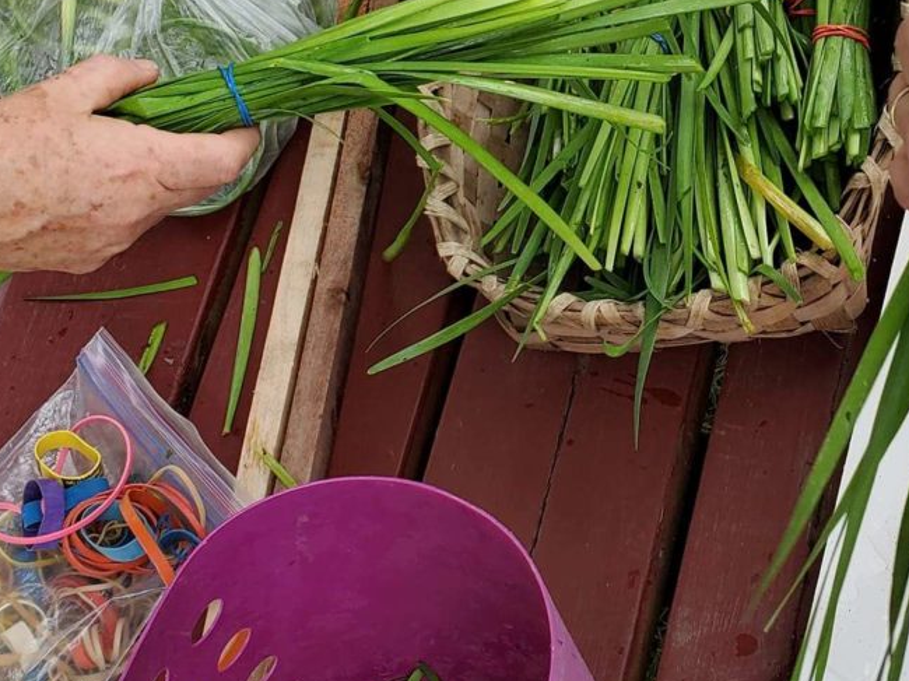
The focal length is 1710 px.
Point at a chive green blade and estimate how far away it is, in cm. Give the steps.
Location: (245, 336)
Edge pixels: (228, 432), (258, 249)
Apparent size = √((258 − 228)² + (432 − 249)²) = 185 px
Physical size ≈ 9.1 cm
Distance = focal length × physical size ÷ apparent size = 1710 × 9.1 ÷ 185 = 84.1 cm
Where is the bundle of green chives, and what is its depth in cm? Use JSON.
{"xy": [474, 53], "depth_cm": 65.0}
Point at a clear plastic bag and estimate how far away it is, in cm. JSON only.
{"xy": [48, 578], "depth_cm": 80.6}
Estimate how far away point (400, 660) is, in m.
0.75
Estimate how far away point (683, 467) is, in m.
0.79
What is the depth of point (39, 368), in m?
0.86
